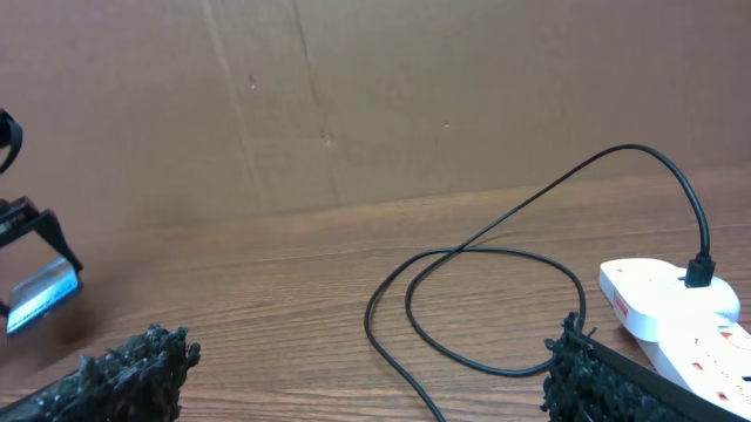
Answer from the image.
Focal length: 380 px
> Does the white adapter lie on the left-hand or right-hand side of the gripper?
right
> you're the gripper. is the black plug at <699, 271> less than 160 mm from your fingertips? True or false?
false
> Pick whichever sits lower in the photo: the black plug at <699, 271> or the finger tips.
the finger tips
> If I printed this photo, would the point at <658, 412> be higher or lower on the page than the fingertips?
lower
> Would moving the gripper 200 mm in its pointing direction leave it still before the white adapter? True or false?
false
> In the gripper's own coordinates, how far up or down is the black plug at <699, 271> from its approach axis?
77 mm down
